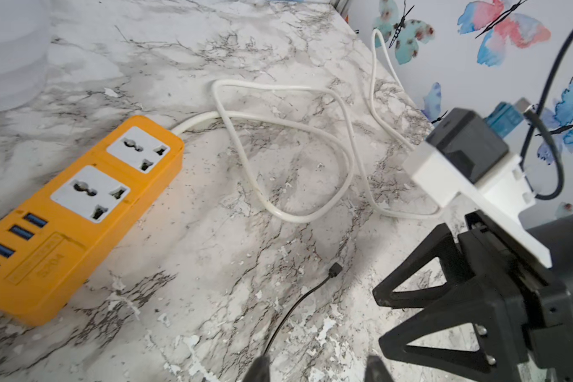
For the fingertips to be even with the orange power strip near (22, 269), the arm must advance 6.9 centimeters.
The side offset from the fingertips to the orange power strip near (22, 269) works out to 17.0 centimeters to the left.
